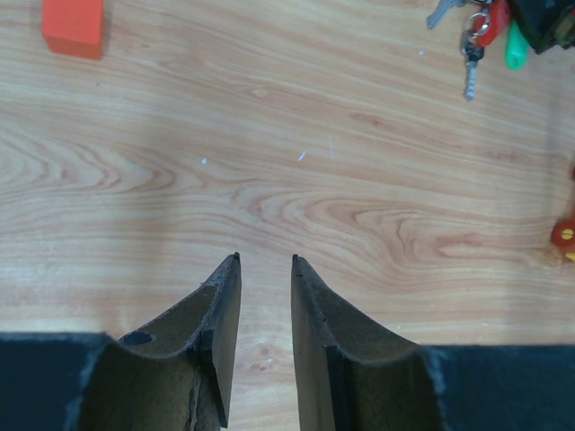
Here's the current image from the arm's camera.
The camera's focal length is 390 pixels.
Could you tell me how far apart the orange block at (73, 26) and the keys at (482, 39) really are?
28.9 cm.
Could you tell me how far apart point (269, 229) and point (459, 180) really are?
16.6 cm.
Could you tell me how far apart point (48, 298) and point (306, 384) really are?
16.6 cm.
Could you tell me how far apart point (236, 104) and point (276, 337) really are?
14.9 cm.
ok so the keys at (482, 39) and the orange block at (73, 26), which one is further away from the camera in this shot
The keys.
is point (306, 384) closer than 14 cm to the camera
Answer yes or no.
Yes.
